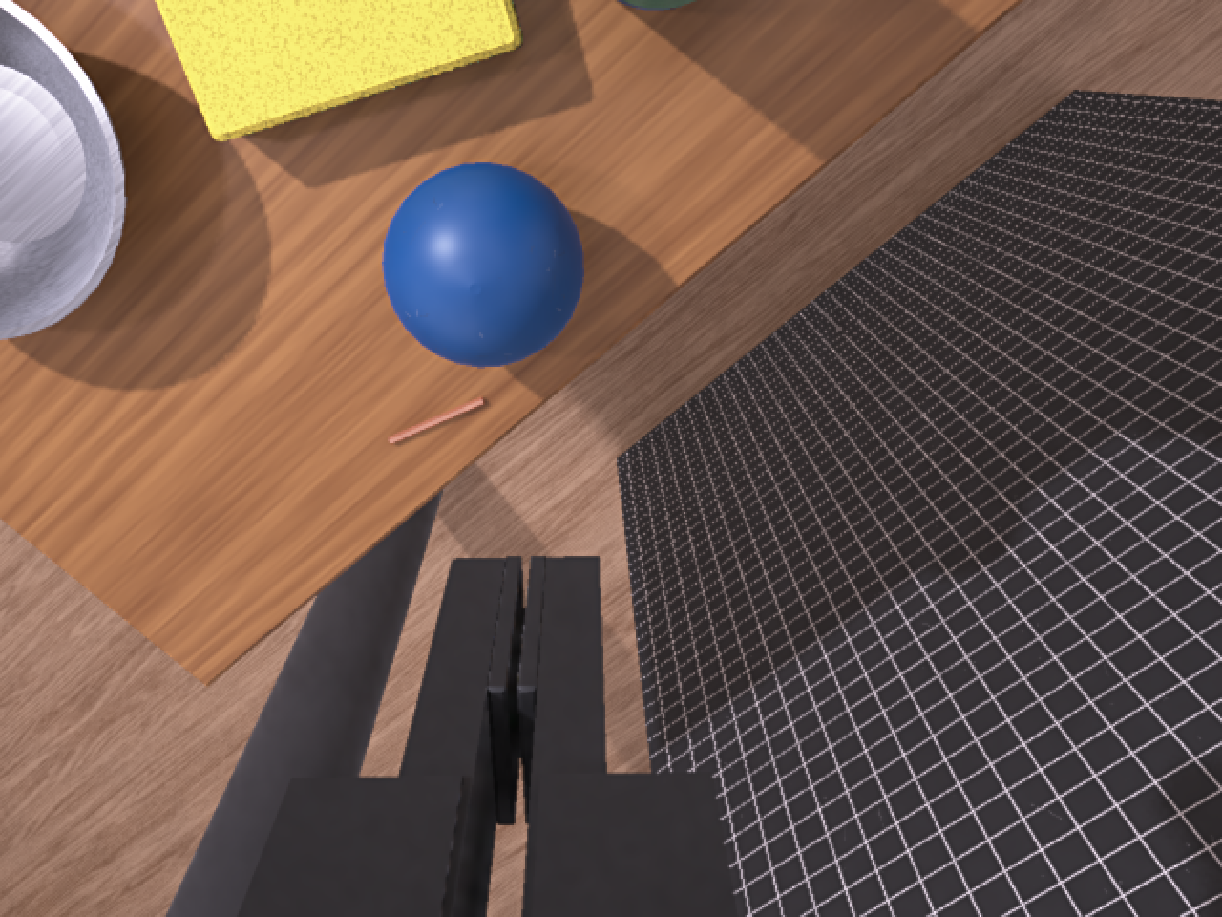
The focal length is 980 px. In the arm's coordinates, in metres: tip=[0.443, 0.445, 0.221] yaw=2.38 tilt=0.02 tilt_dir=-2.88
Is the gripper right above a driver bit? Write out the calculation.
Driver bit: pixel (436, 421)
Where the gripper would land: (551, 325)
Error right in the image ≈ -0.047 m
Error up in the image ≈ -0.049 m
Image right, in the arm's axes = (cos(yaw), sin(yaw)) = (cos(2.38), sin(2.38)) = (-0.724, 0.690)
Image up, in the arm's axes = (-sin(yaw), cos(yaw)) = (-0.690, -0.724)
Move = error right × image right + error up × image up = -0.047 × (-0.724, 0.690) + (-0.049) × (-0.690, -0.724) = (0.068, 0.003) m
Target = tip + move = (0.443, 0.445) + (0.068, 0.003) = (0.511, 0.448) m
Distance to move = √(0.068² + 0.003²) = 0.068 m
Lined up (within 0.02 m)? 0.068 ≥ 0.02, so no
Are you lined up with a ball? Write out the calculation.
Ball: pixel (484, 264)
Where the gripper would land: (551, 325)
Error right in the image ≈ -0.019 m
Error up in the image ≈ 0.023 m
Image right, in the arm's axes = (cos(yaw), sin(yaw)) = (cos(2.38), sin(2.38)) = (-0.724, 0.690)
Image up, in the arm's axes = (-sin(yaw), cos(yaw)) = (-0.690, -0.724)
Move = error right × image right + error up × image up = -0.019 × (-0.724, 0.690) + 0.023 × (-0.690, -0.724) = (-0.002, -0.030) m
Target = tip + move = (0.443, 0.445) + (-0.002, -0.030) = (0.441, 0.415) m
Distance to move = √((-0.002)² + (-0.030)²) = 0.030 m
Lined up (within 0.02 m)? 0.030 ≥ 0.02, so no
